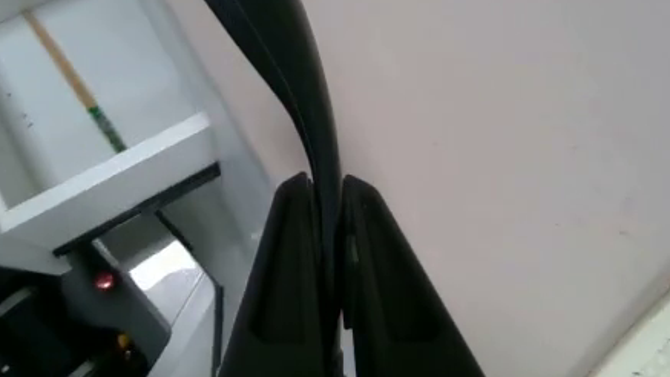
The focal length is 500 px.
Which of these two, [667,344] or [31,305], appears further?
[31,305]

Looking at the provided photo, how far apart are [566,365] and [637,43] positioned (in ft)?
0.548

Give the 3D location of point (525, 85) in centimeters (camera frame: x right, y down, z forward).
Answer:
(9.1, -5.0, 25.0)

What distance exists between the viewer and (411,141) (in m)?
0.231

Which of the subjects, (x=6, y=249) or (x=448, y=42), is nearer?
(x=448, y=42)

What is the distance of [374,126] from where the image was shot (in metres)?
0.229

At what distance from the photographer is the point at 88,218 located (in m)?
0.544

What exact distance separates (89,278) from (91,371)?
0.161 meters

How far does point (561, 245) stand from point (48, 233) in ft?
1.663

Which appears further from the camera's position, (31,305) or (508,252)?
(31,305)

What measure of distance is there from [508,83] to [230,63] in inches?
5.21

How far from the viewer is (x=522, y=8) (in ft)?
0.853

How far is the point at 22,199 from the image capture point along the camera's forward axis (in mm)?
515

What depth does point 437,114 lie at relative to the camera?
23.7 centimetres

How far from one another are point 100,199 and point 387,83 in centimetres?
39.9

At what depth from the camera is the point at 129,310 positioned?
710 millimetres

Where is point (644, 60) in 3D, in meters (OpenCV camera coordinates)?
(0.156, -0.065, 0.267)

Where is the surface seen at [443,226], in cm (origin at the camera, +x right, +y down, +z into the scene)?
(4.7, 1.7, 22.4)

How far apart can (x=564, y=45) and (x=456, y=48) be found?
5.8 centimetres

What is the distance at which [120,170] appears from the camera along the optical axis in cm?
47.4

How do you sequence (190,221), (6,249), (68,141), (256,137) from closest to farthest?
(256,137)
(6,249)
(68,141)
(190,221)

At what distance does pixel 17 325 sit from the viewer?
70.1 centimetres

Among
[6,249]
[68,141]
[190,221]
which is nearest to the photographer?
[6,249]
